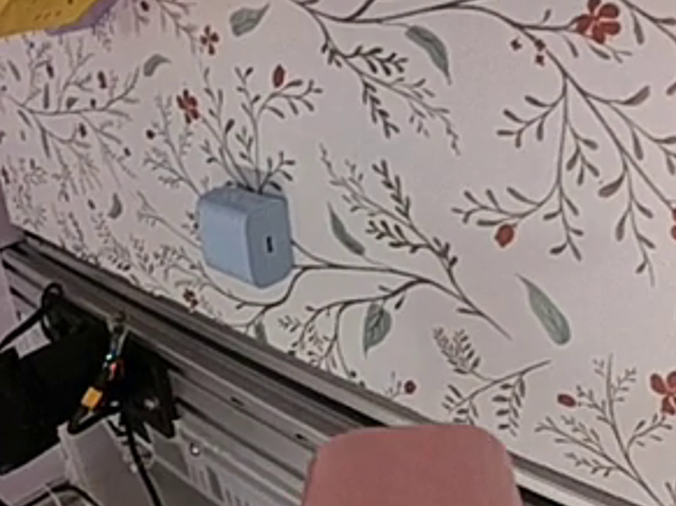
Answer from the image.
Give me the depth of pixel x=268, y=156. Tell me briefly.
Roughly 38.4 cm.
Depth of pixel x=170, y=168 from the viewer? Tell me briefly.
Roughly 45.6 cm.
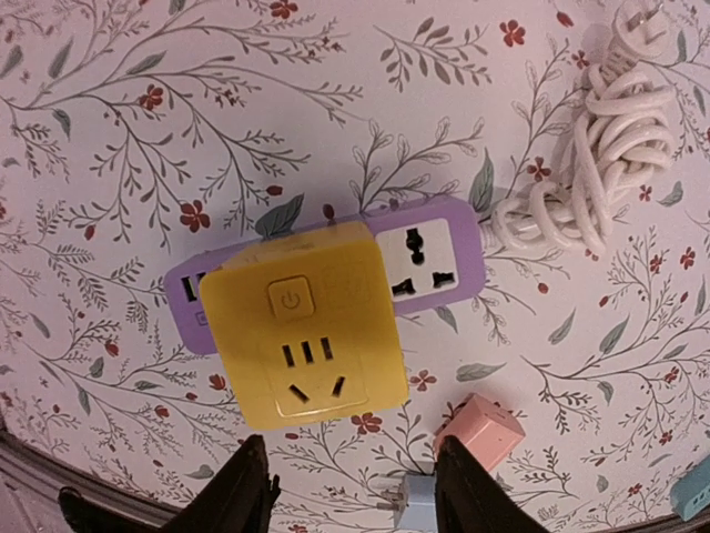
Give me the depth of pixel x=219, y=345. Tell me briefly.
Roughly 11.6 cm.
Depth of pixel x=599, y=488 from the viewer? Tell me briefly.
Roughly 24.2 cm.
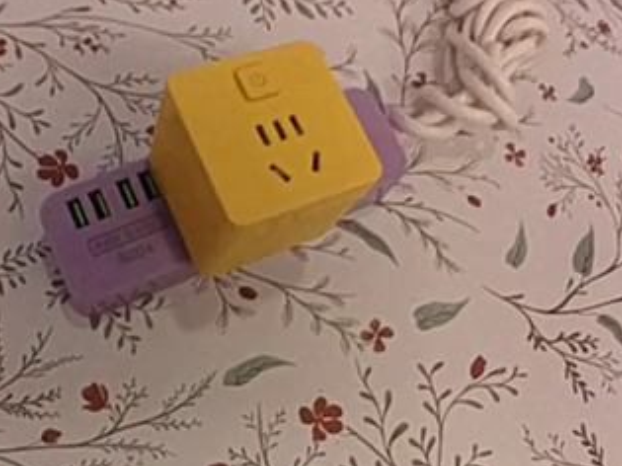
Give me the depth of pixel x=401, y=115. Tell me briefly.
Roughly 31.9 cm.
Depth of pixel x=346, y=340 from the viewer? Tell me briefly.
Roughly 30.1 cm.
